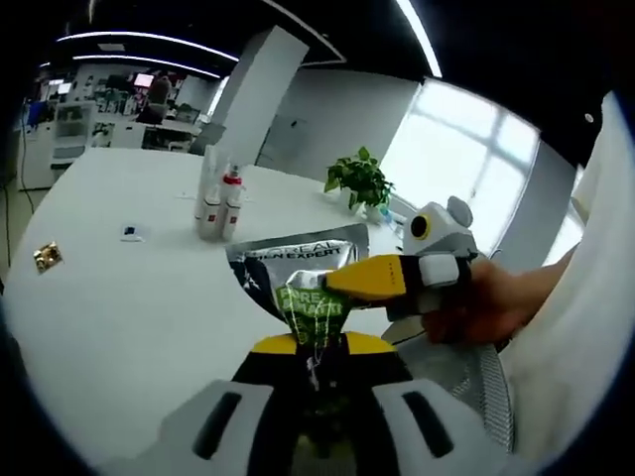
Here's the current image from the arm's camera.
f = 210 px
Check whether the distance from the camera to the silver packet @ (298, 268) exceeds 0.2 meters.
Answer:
no
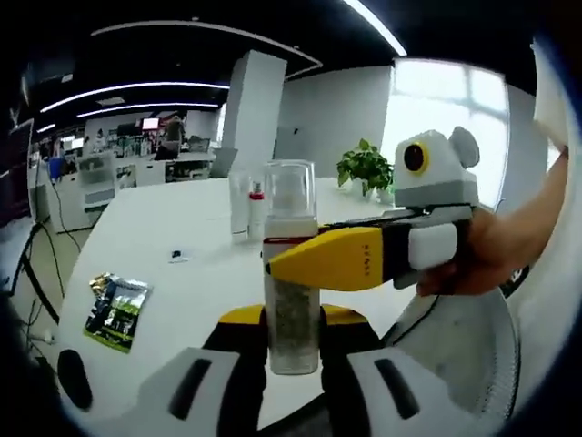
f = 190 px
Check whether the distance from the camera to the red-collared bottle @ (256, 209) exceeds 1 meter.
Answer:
no
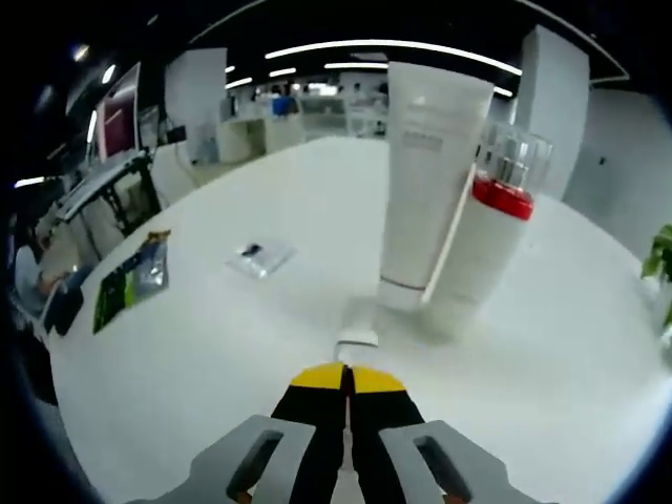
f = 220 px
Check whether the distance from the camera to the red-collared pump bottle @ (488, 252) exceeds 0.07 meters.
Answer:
yes
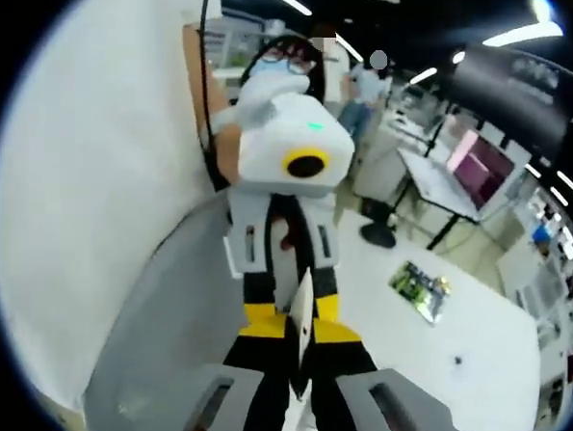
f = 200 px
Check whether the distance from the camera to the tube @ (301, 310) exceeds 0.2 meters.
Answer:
no
